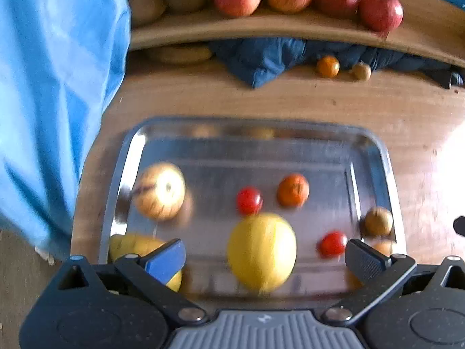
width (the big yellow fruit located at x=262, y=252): 55 millimeters
